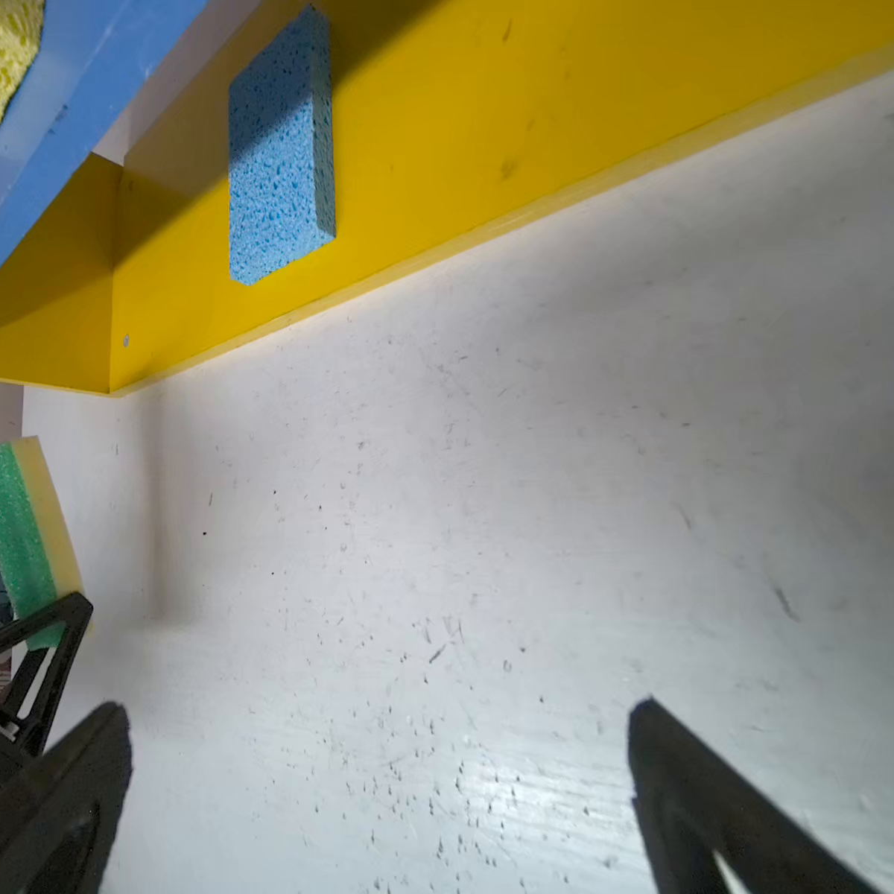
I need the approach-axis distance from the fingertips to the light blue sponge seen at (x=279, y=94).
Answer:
The light blue sponge seen at (x=279, y=94) is 25.9 centimetres ahead.
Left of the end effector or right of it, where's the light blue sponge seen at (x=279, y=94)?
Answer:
Left, I think.
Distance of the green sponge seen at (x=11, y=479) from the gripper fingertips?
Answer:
Around 28.8 centimetres to the green sponge seen at (x=11, y=479).
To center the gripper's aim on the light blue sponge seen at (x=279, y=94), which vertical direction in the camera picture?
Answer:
Shift up.
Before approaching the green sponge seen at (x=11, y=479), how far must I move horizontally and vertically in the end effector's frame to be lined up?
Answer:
Aligning the claw with the green sponge seen at (x=11, y=479) in the end effector's frame takes 21.3 centimetres to the left and 5.9 centimetres down.
